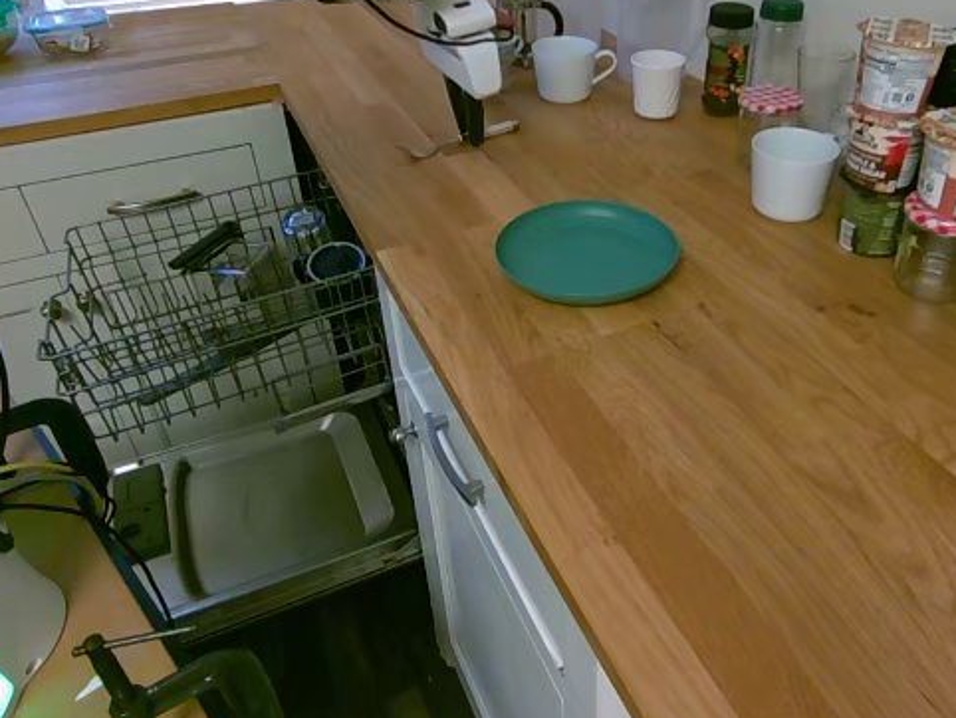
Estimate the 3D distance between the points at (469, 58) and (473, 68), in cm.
1.3
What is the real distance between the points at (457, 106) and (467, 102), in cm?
6.0
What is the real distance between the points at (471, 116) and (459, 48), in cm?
12.7
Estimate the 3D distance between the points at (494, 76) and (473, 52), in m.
0.041
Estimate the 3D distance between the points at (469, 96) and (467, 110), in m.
0.024
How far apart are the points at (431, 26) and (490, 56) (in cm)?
8.5
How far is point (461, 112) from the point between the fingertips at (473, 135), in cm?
3.7
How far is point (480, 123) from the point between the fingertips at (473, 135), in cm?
4.2
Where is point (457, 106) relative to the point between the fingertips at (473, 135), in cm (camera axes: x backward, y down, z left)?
1.6, -3.9, 2.0
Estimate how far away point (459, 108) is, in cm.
108.2
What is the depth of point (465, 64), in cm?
93.6
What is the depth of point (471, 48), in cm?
93.2
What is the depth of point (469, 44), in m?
0.932
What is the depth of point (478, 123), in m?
1.056
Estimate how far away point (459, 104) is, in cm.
107.9
